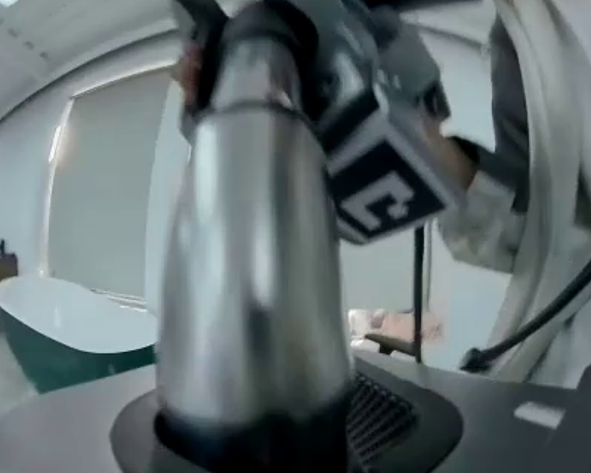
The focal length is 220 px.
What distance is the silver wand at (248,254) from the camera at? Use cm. 8.5 centimetres
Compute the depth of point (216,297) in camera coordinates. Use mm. 83 millimetres
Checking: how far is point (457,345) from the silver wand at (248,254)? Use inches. 62.6 inches
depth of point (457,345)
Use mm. 1123 millimetres
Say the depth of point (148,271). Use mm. 1280 millimetres
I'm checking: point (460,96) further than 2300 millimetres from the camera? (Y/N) N
